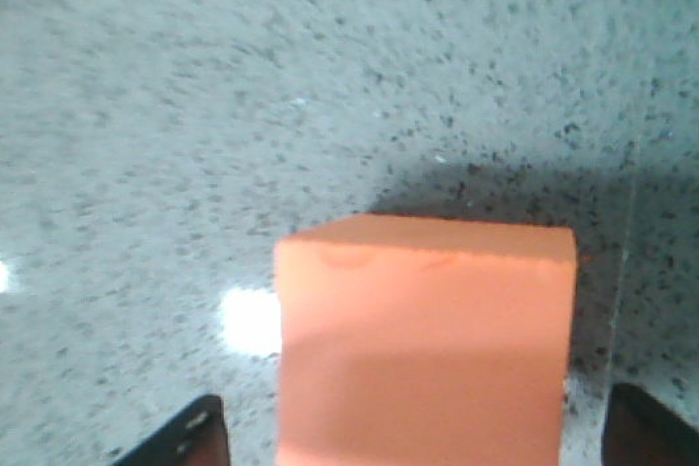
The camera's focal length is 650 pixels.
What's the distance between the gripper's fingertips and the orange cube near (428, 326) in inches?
The gap from the gripper tips to the orange cube near (428, 326) is around 0.9 inches.
